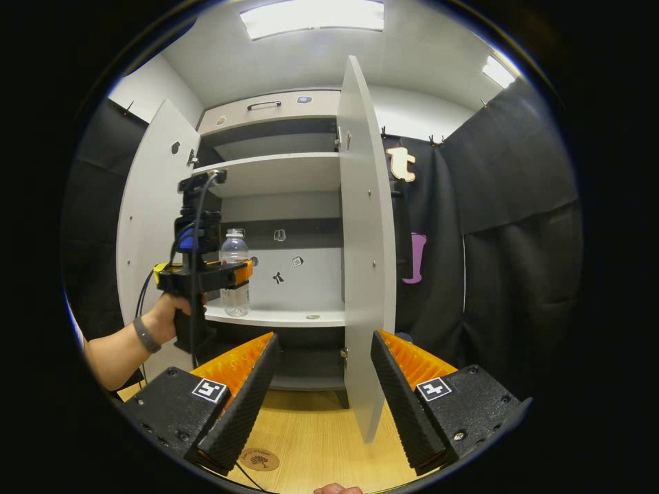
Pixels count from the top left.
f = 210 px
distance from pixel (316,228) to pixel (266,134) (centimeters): 41.2
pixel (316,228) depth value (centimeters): 72.6
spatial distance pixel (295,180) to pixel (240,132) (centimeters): 26.5
